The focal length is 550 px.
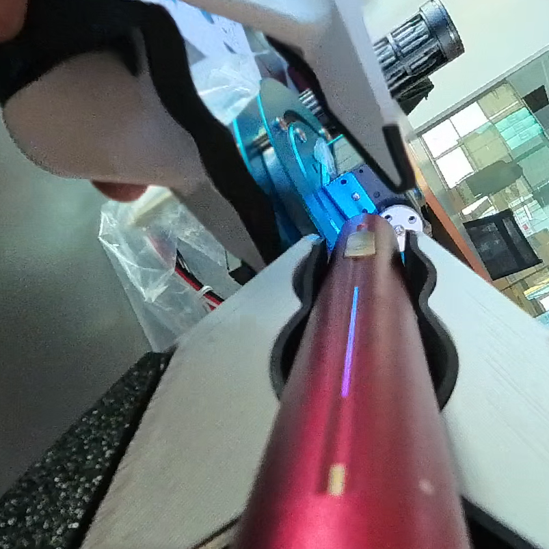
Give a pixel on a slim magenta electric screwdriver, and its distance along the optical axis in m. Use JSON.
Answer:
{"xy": [340, 528], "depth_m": 0.048}

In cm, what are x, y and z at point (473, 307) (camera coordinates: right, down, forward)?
(3.8, 0.6, 9.9)

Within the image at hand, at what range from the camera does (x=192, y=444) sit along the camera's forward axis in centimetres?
7.9

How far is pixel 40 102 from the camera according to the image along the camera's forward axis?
14.9 centimetres

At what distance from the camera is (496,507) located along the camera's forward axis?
0.063m

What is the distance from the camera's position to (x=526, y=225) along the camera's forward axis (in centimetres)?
457.9

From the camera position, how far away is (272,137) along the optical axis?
184 millimetres

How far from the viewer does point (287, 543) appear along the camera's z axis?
4.8cm

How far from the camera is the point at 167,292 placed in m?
0.225

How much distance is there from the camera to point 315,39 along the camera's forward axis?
13.1 cm
